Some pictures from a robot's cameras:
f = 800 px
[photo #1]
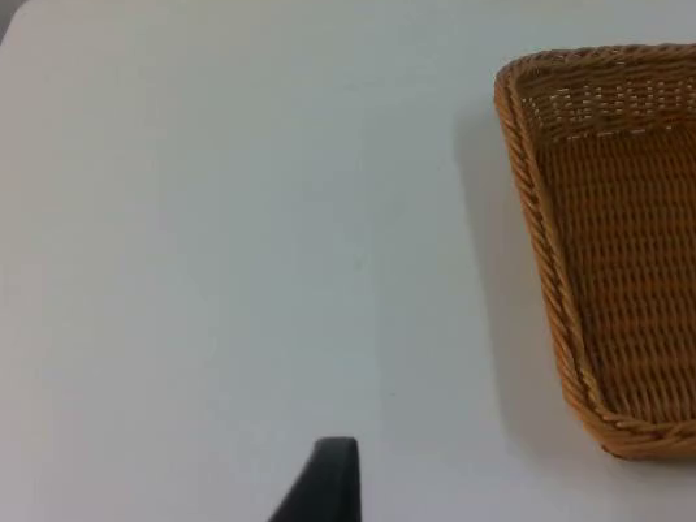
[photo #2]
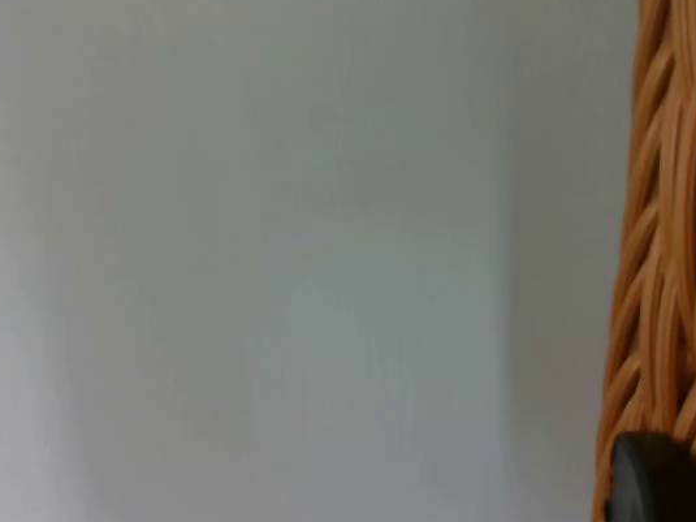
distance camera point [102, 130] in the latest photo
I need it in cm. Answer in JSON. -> {"value_cm": 23.1}
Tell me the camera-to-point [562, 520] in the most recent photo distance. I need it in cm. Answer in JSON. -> {"value_cm": 30.7}
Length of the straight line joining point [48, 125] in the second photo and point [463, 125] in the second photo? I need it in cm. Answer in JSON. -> {"value_cm": 12.8}
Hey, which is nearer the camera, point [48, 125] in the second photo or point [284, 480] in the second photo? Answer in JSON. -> {"value": "point [48, 125] in the second photo"}
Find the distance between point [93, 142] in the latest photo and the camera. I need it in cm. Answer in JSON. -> {"value_cm": 23.0}
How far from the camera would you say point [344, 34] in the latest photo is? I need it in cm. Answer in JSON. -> {"value_cm": 24.9}
